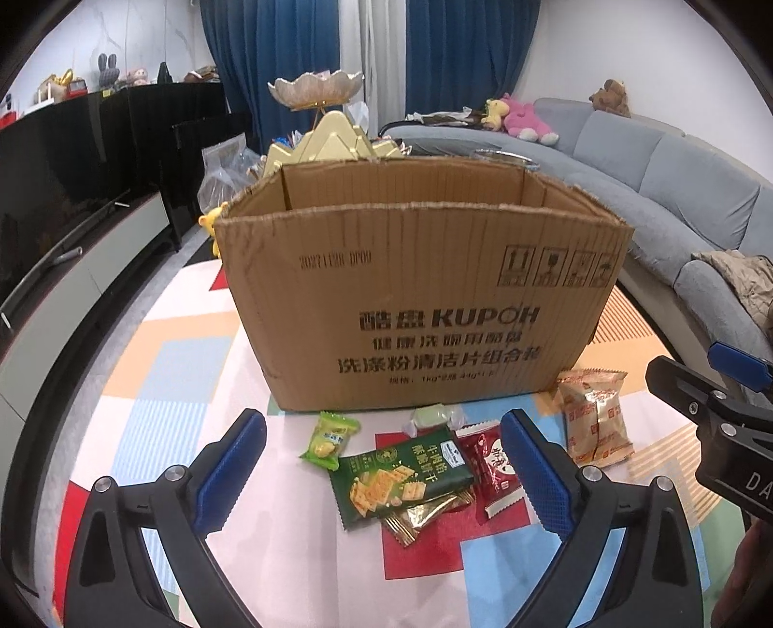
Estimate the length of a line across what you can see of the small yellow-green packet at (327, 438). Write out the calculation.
Actual size ≈ 2.5 cm
Opposite edges: (312, 431), (345, 447)
Size in pixels = √((345 − 312)² + (447 − 431)²) = 37 px
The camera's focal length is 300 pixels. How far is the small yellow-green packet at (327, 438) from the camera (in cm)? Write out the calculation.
Distance from the camera = focal length × actual size / size in pixels = 300 × 2.5 / 37 = 20.3 cm
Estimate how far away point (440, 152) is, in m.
1.59
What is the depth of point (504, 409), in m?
0.21
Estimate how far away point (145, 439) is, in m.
0.19
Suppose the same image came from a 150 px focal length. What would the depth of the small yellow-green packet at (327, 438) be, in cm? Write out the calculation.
Distance from the camera = focal length × actual size / size in pixels = 150 × 2.5 / 37 = 10.1 cm
